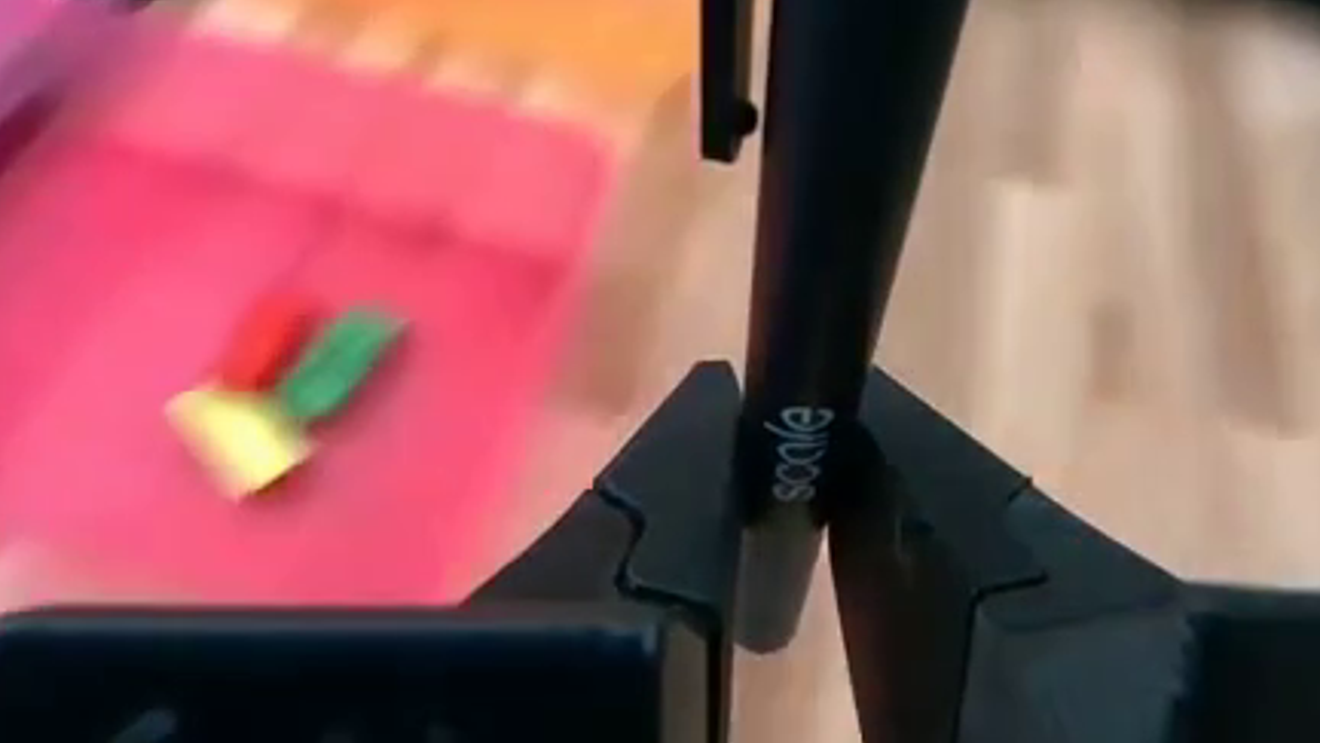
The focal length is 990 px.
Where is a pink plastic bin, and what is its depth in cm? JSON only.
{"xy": [1, 249], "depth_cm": 37.5}
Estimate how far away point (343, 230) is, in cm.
40.5
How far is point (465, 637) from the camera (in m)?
0.035
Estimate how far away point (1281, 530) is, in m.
0.372
